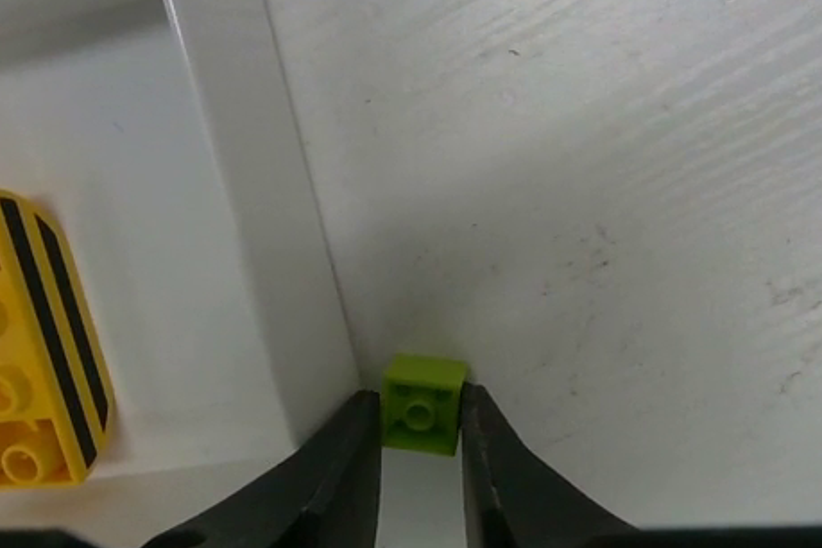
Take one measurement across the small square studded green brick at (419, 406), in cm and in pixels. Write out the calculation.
True size ≈ 1.9 cm
Edges: (414, 449), (427, 357)
Size in pixels = √((427 - 414)² + (449 - 357)²) = 93 px
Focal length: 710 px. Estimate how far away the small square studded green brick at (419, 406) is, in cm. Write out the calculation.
Depth = focal length · true size / size in pixels = 710 · 1.9 / 93 = 14.5 cm
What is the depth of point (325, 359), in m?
0.141
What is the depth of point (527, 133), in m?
0.134
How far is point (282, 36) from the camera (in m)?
0.135
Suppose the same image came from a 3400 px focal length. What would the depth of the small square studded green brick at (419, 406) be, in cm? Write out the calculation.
Depth = focal length · true size / size in pixels = 3400 · 1.9 / 93 = 69.5 cm
